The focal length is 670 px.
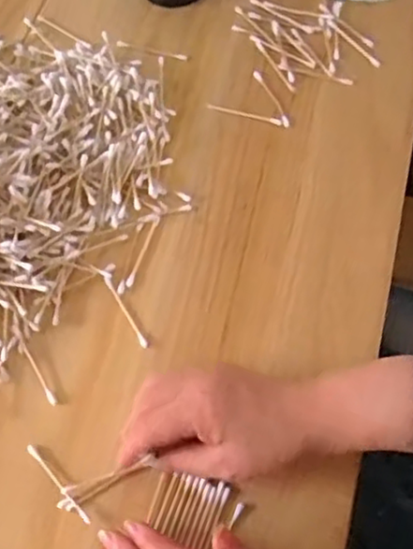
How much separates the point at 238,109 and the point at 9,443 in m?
0.365

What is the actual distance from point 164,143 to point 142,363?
217 mm

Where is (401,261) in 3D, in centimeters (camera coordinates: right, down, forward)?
(23.6, -1.5, 83.0)

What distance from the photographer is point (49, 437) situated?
0.482m

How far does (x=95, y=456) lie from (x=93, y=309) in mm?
121

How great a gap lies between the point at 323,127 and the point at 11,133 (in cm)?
28.4

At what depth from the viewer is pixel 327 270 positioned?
0.561 meters

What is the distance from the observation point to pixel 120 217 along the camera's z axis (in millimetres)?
572

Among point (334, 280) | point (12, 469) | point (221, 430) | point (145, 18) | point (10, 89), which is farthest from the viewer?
point (145, 18)

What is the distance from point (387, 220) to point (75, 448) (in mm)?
323

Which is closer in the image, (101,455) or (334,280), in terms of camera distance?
(101,455)

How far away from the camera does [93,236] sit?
562mm

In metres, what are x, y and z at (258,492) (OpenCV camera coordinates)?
(0.036, 0.151, 0.459)

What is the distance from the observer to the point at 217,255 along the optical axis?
0.560m

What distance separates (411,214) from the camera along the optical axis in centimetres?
79.5

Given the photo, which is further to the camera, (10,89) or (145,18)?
(145,18)

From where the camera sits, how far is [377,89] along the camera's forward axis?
0.662 meters

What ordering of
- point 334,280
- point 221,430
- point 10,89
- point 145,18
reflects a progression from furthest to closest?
1. point 145,18
2. point 10,89
3. point 334,280
4. point 221,430

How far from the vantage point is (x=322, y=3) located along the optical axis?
710 millimetres

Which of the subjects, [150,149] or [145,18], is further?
[145,18]

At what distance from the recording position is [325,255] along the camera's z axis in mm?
570

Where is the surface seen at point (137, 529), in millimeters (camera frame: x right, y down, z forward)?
(-45, 168, 432)

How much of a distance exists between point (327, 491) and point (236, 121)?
0.346m
